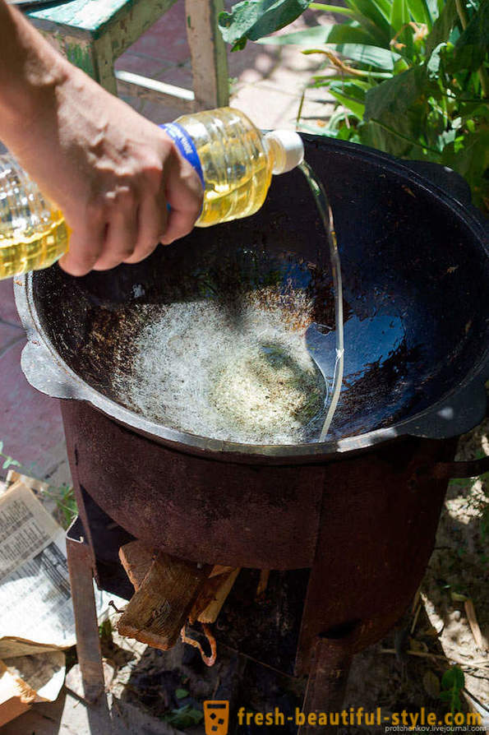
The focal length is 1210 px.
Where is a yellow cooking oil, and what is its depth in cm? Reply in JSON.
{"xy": [236, 161], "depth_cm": 100.6}
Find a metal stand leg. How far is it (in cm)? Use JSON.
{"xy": [85, 612], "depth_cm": 120.2}
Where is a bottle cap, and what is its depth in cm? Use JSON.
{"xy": [285, 150], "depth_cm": 98.8}
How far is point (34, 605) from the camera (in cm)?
132.5
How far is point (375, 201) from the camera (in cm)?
118.1
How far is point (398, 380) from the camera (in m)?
1.13
